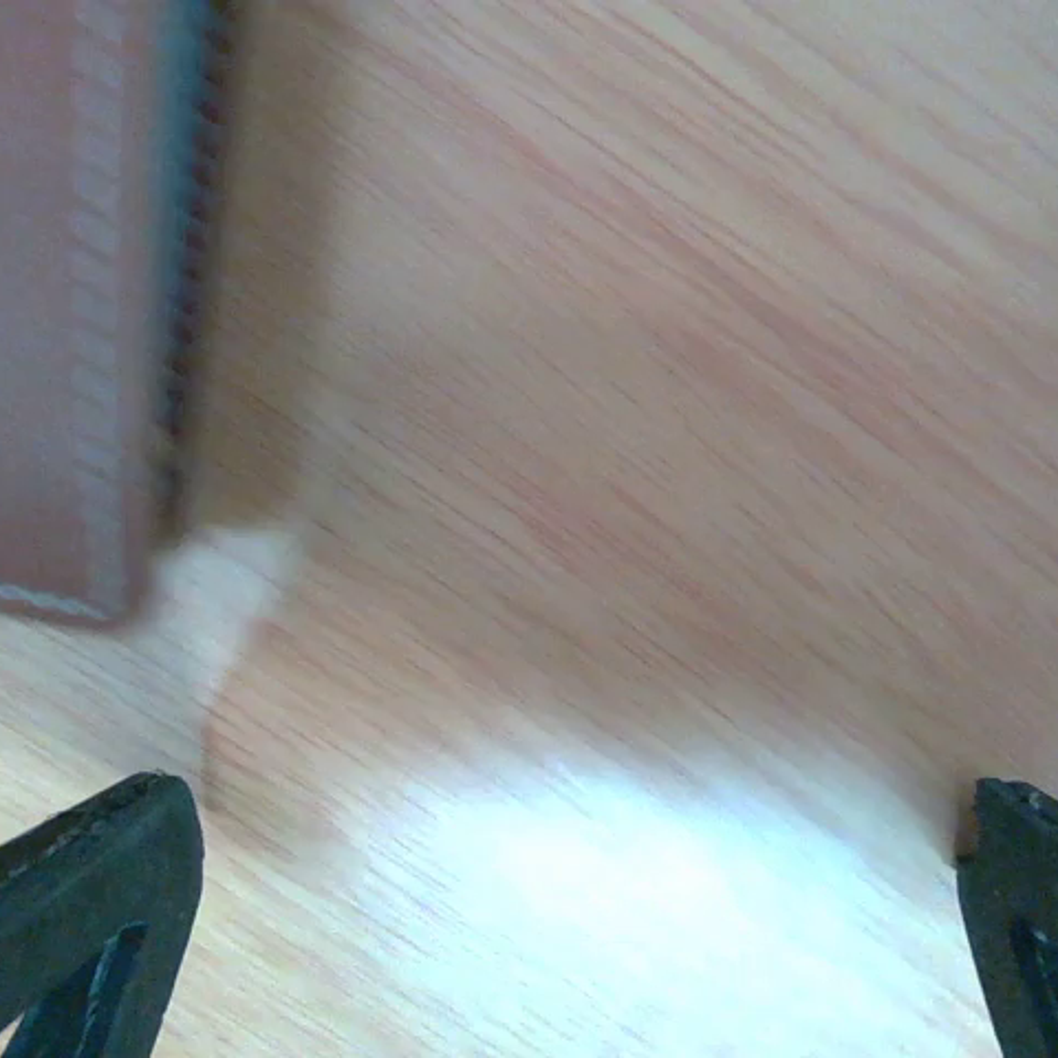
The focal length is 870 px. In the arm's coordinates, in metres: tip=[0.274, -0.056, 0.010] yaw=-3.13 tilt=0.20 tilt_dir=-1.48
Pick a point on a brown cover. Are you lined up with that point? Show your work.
Brown cover: at (18, 181)
Where the gripper would land: (579, 805)
Offset right in the image ≈ -0.052 m
Offset up in the image ≈ 0.068 m
Image right, in the arm's axes = (cos(yaw), sin(yaw)) = (cos(-3.13), sin(-3.13)) = (-1.000, -0.012)
Image up, in the arm's axes = (-sin(yaw), cos(yaw)) = (0.012, -1.000)
Move = offset right · image right + offset up · image up = -0.052 · (-1.000, -0.012) + 0.068 · (0.012, -1.000) = (0.053, -0.067) m
New position = tip + move = (0.274, -0.056) + (0.053, -0.067) = (0.327, -0.123) m
Distance to move = √(0.053² + (-0.067)²) = 0.085 m
Lined up (within 0.02 m)? 0.085 ≥ 0.02, so no
